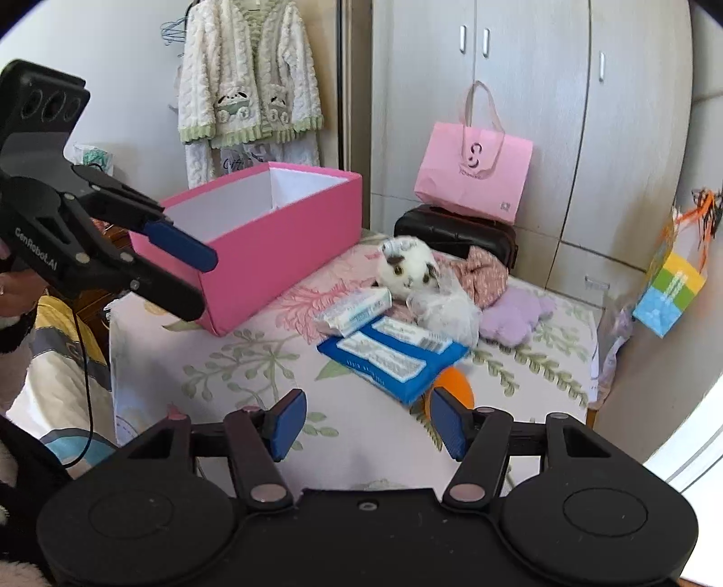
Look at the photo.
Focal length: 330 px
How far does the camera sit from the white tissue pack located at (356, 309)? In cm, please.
34.1 cm.

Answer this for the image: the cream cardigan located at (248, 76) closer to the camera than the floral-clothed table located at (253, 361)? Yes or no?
No.

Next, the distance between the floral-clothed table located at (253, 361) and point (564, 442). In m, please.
Roughly 0.299 m in a straight line.

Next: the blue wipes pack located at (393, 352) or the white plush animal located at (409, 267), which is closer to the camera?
The blue wipes pack is the nearer one.

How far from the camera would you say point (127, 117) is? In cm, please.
The camera is 104.1 cm from point (127, 117).

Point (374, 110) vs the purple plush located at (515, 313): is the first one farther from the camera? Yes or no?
Yes.

